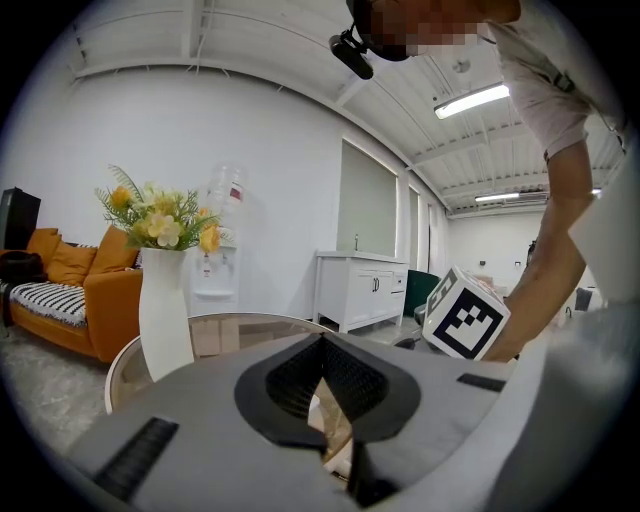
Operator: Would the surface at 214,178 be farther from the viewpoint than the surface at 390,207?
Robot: no
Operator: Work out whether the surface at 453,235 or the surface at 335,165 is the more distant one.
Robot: the surface at 453,235
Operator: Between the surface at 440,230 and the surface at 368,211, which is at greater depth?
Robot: the surface at 440,230
